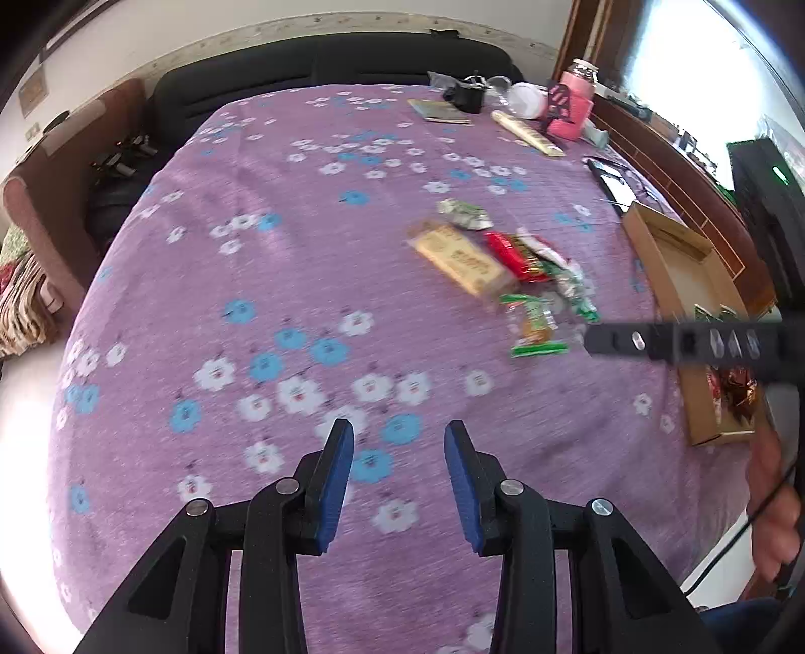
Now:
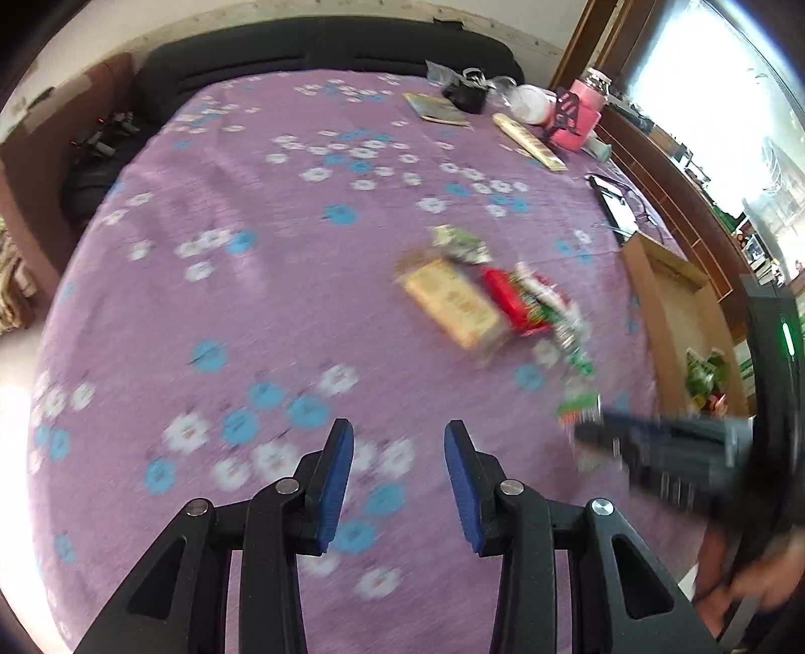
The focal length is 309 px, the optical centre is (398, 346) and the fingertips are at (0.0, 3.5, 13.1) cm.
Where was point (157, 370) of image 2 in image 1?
[190, 325]
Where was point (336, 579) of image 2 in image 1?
[351, 511]
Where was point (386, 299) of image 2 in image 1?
[398, 259]
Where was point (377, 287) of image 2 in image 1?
[389, 250]
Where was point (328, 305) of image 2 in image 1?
[346, 266]
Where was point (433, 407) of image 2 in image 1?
[447, 344]
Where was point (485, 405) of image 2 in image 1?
[494, 345]
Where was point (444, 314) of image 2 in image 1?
[451, 268]
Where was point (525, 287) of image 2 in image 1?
[525, 244]
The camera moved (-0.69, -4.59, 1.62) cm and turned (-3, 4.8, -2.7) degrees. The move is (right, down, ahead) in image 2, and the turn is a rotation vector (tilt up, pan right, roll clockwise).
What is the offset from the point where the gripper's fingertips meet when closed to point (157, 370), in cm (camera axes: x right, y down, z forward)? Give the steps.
In image 1: (190, 325)
Lens distortion: too large to triangulate
Depth by eye ≈ 15.2 cm
Right of the camera ≈ -15.2 cm
Down from the camera ≈ 1.5 cm
From the fingertips = (right, down, depth) − fingertips = (-15.2, 1.5, 15.2) − (0.0, 3.5, 13.1) = (-15.2, -2.0, 2.1) cm
Would closing now pinch that exact spot? no
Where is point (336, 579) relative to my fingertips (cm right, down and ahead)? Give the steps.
In image 1: (351, 511)
Lens distortion: too large to triangulate
Depth by eye ≈ 12.5 cm
Right of the camera ≈ -3.2 cm
Down from the camera ≈ 12.1 cm
From the fingertips = (right, down, depth) − fingertips = (-3.2, 12.1, 12.5) − (0.0, 3.5, 13.1) = (-3.2, 8.6, -0.6) cm
Would closing now pinch that exact spot? no
